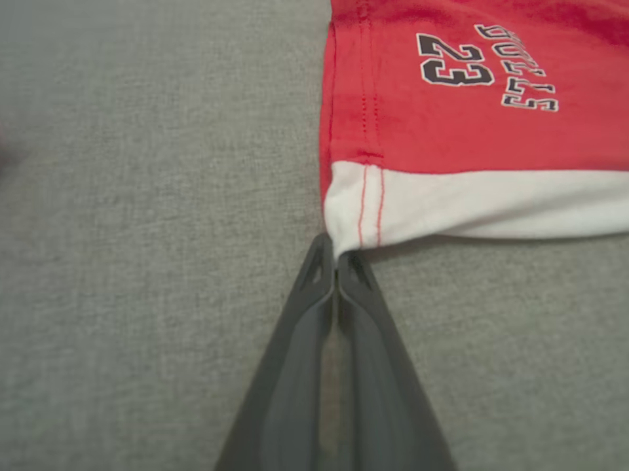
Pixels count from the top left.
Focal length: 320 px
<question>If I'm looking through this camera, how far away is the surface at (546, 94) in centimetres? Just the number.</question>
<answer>13.0</answer>
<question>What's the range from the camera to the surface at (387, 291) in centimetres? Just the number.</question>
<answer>9.5</answer>
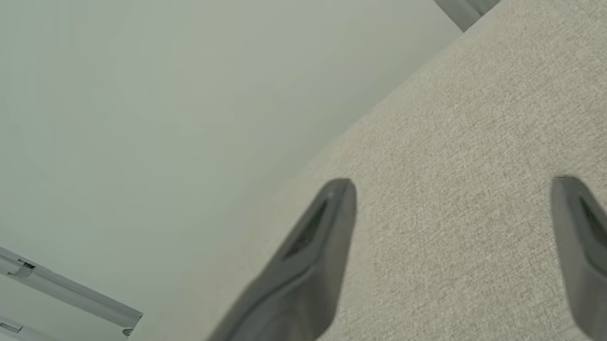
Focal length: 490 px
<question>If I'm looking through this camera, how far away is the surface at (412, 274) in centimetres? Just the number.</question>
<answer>26.8</answer>
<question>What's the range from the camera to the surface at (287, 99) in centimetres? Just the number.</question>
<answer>84.1</answer>
